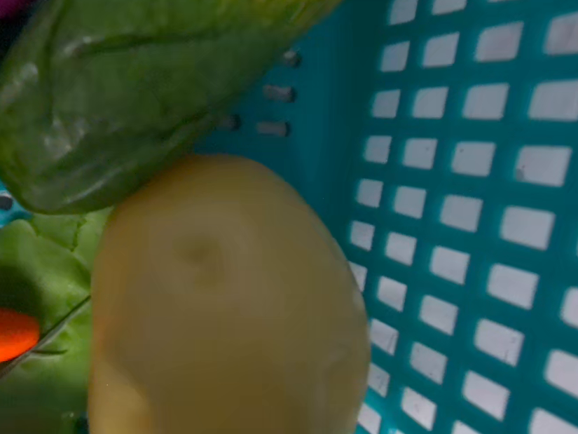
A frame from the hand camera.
> Quick one: depth of pixel (441, 100)?
0.118 m
> How far do you reckon the yellow potato near (225, 360) is from pixel (544, 369)?
0.057 m
> How far would I have to move to get from pixel (83, 125) to pixel (106, 5) in a straight line?
0.020 m
> From the camera, how far is pixel (538, 233)?
0.100 m
> please estimate depth for the yellow potato near (225, 360)
0.090 m
> Pixel (538, 233) from pixel (17, 125), distance?
0.100 m
> Pixel (544, 369): less than 0.2 m from camera?
yes
> Please report the distance between the lens and pixel (17, 125).
0.084 m
